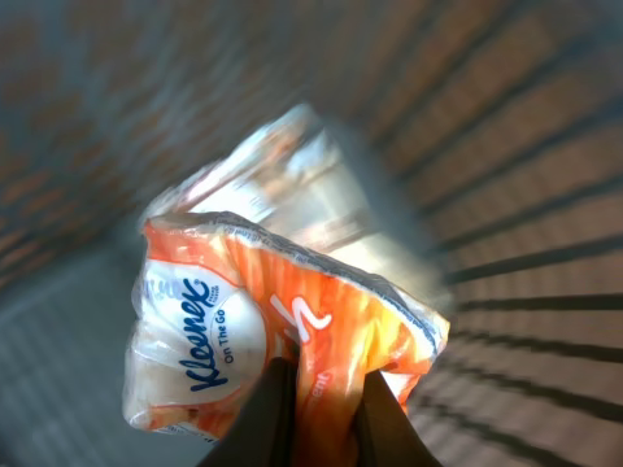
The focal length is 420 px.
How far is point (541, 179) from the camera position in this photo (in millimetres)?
243

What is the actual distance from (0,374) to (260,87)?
0.28 m

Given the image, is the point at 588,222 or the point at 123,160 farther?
the point at 123,160

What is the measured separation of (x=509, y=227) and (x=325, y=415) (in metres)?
0.26

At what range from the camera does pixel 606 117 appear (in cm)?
19.1

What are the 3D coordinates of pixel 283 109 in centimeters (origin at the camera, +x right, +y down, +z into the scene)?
(-2.2, -10.0, 34.3)

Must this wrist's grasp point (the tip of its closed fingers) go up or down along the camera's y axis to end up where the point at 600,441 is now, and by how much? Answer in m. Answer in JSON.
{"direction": "down", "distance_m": 0.055}

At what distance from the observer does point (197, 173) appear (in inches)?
13.19

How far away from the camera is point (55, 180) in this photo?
9.28 inches

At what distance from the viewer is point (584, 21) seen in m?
0.18

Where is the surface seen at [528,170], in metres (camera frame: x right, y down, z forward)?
(0.130, -0.038, 0.247)

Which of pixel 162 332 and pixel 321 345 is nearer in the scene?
pixel 321 345

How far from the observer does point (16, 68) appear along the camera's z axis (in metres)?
0.16

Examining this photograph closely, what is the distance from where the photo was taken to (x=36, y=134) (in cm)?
19.7

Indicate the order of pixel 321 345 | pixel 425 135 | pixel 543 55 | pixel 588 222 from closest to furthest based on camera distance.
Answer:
pixel 321 345, pixel 543 55, pixel 588 222, pixel 425 135

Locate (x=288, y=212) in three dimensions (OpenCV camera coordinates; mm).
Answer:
(-18, -17, 343)

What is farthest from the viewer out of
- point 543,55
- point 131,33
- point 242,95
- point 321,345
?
point 242,95

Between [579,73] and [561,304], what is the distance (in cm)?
13.8

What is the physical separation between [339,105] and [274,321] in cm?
30.3

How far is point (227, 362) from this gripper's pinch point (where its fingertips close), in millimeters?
24

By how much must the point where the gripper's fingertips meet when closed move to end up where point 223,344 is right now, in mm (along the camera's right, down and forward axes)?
(-23, -8, 6)

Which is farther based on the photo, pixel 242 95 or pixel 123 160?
pixel 242 95

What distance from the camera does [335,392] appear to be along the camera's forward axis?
75mm

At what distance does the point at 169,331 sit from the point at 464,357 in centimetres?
25.1

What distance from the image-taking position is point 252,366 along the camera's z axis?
0.10 metres

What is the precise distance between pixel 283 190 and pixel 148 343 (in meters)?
0.25

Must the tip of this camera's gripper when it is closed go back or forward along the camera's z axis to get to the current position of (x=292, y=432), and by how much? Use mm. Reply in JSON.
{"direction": "back", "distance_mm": 21}
